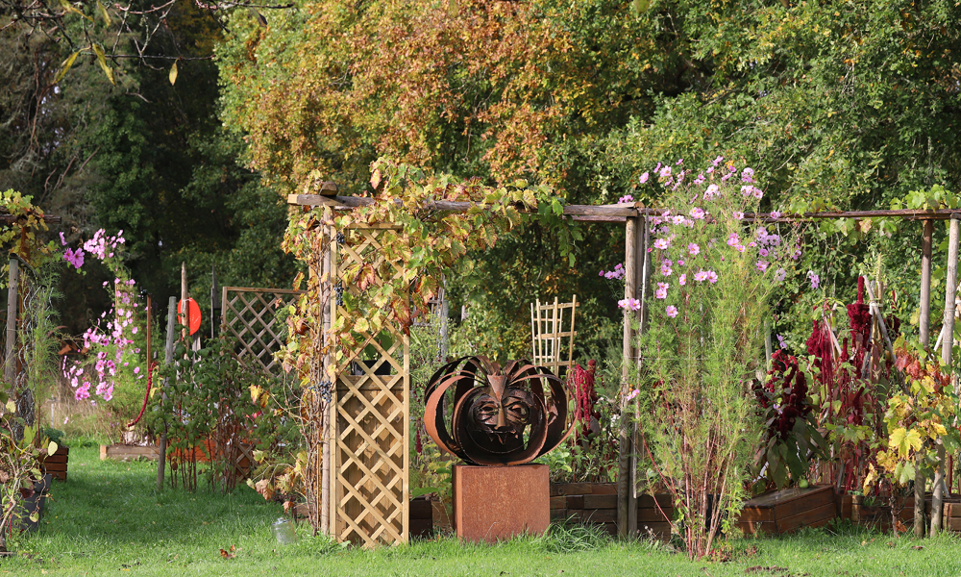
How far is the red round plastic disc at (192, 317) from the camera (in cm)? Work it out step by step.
Edges: (178, 302), (194, 333)
Real size ~ 33.4 cm
Size in the image = sqrt((194 - 178)**2 + (333 - 302)**2) = 35 px
Focal length ~ 1870 px
Depth = focal length * real size / size in the image = 1870 * 33.4 / 35 = 1784.5 cm
